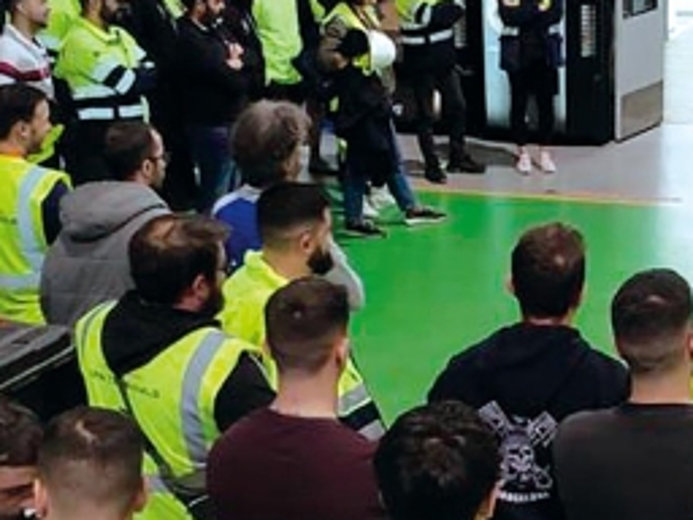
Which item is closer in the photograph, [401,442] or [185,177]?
[401,442]

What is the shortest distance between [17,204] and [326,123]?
5351 mm

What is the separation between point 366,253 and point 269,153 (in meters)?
3.49

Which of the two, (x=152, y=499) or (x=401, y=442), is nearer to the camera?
(x=401, y=442)

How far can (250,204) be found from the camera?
19.0ft

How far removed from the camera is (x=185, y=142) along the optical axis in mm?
9570

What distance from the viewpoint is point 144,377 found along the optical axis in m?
3.93

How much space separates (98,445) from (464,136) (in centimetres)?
912

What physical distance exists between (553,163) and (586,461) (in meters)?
8.30

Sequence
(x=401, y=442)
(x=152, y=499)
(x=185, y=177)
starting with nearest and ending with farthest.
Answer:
(x=401, y=442)
(x=152, y=499)
(x=185, y=177)

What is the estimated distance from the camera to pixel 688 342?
10.7 ft

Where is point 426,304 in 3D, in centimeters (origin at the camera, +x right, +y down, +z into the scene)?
(43, 24, 836)

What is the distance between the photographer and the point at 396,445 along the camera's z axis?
2.62m

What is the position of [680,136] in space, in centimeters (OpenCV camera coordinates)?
(264, -99, 1207)

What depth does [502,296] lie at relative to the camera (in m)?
8.42

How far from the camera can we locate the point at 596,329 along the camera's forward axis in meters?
7.78

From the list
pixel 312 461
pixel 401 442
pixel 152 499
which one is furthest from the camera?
pixel 152 499

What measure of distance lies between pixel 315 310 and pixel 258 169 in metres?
2.73

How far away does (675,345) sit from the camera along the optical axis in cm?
320

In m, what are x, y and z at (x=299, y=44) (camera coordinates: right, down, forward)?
(-0.28, -1.34, 9.85)

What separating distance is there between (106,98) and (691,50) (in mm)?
8851

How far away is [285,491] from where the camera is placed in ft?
10.9
